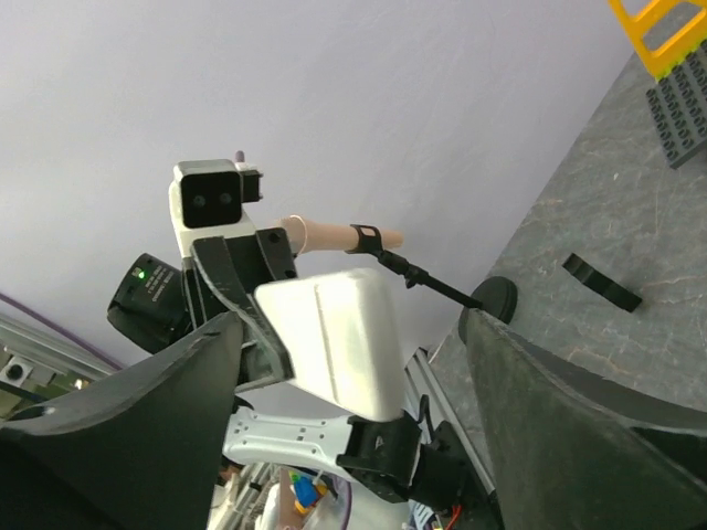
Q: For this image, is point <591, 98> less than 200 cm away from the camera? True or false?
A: true
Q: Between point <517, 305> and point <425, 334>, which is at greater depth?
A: point <425, 334>
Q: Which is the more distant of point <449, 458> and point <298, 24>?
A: point <298, 24>
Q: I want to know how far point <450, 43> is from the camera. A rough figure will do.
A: 73 cm
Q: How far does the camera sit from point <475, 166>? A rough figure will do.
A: 78 cm
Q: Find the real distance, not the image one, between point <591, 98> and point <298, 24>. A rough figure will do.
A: 48 cm
